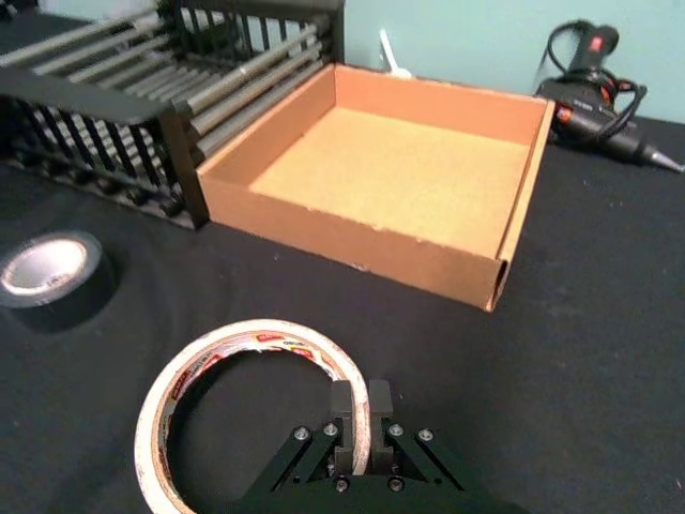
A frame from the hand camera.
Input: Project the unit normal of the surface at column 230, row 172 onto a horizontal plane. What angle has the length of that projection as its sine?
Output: 89°
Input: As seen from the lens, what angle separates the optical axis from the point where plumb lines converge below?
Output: 46°
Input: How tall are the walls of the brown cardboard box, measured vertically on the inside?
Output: 38 mm
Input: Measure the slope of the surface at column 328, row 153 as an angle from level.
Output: 0°
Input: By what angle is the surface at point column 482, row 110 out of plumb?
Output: 3°
